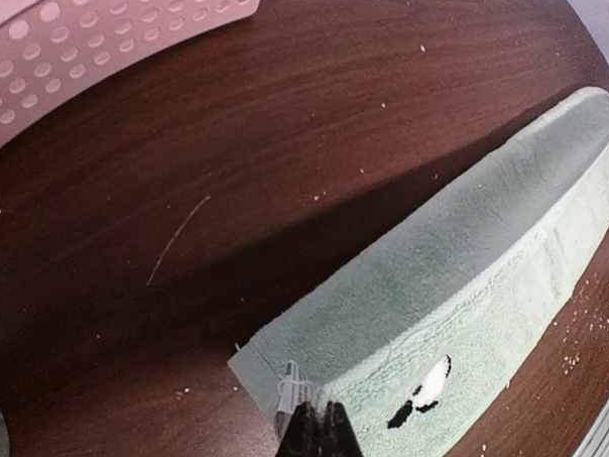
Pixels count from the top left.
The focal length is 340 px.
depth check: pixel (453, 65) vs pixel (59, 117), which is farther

pixel (453, 65)

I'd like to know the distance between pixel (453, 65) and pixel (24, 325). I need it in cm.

about 34.4 centimetres

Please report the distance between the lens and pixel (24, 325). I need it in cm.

about 12.9 centimetres

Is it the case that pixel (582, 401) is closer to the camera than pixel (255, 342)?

no

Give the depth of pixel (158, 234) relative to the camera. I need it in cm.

about 15.9 centimetres

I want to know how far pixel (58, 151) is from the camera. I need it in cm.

about 15.0 centimetres

